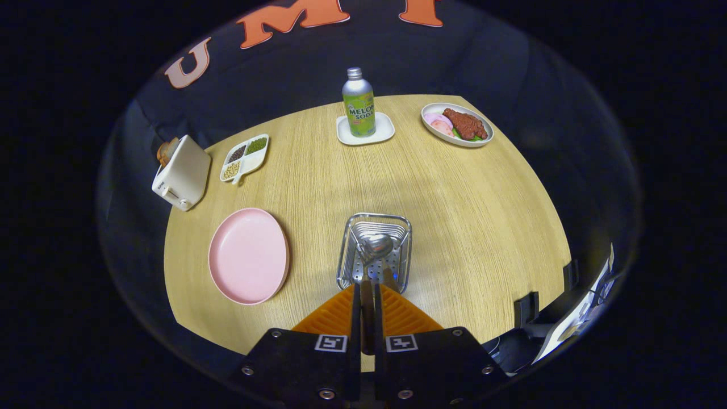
- I'd like the distance from the camera to the spot at x=424, y=242. (Unit: centimeters)
- Maybe 29.1 cm.
- Let me know the depth of the spot at x=393, y=305. (Unit: centimeters)
- 10.8 cm.
- How far off is the spot at x=239, y=212 from whoever took this picture? (Unit: centimeters)
- About 31.7 cm from the camera.
- For this image, is the spot at x=476, y=247 less than 10 cm away from the camera?
- no
- how far away is the spot at x=413, y=229 from the camera in this shot
(Unit: centimeters)
- About 30.3 cm.
- The spot at x=305, y=294 closer than 20 cm to the lens?
- no
- Find the depth of the spot at x=343, y=95. (Unit: centimeters)
- About 29.9 cm.
